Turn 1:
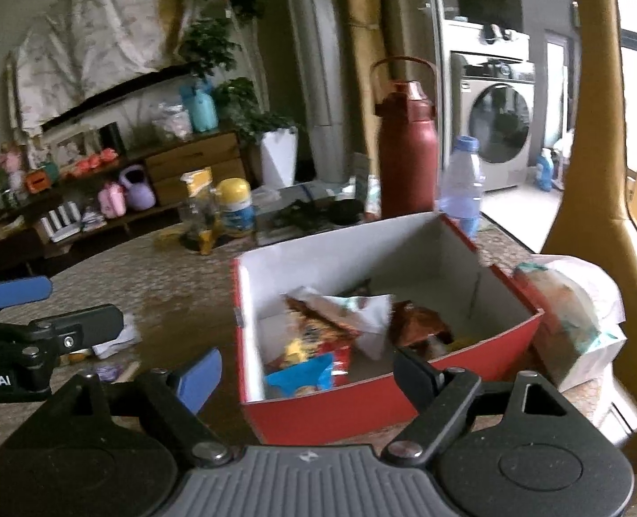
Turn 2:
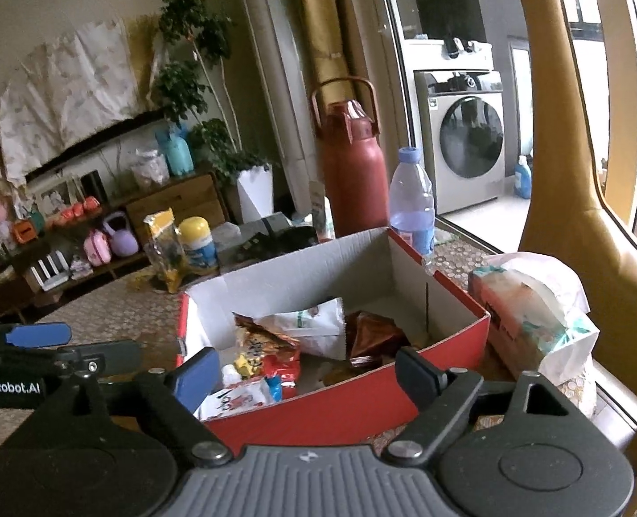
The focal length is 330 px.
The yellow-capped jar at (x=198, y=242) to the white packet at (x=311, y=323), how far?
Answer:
About 32.8 centimetres.
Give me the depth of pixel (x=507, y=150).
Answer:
About 180.5 centimetres.
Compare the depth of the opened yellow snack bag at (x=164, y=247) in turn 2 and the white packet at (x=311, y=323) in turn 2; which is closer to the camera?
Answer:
The white packet.
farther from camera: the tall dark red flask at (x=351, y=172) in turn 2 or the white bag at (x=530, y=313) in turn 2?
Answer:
The tall dark red flask.
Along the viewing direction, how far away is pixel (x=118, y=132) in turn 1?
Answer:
About 160.9 centimetres.
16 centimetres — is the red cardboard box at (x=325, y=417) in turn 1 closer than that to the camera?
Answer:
No.
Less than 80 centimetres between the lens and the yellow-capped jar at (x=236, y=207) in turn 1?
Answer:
Yes.
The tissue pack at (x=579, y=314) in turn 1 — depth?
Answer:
About 27.0 centimetres.
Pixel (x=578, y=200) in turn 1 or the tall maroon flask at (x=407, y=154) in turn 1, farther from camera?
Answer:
Pixel (x=578, y=200) in turn 1.
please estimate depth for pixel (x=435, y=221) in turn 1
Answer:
About 42.0 centimetres.
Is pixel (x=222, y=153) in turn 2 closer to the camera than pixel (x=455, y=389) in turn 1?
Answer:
No.
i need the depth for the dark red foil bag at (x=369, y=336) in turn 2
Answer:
About 33.4 centimetres.
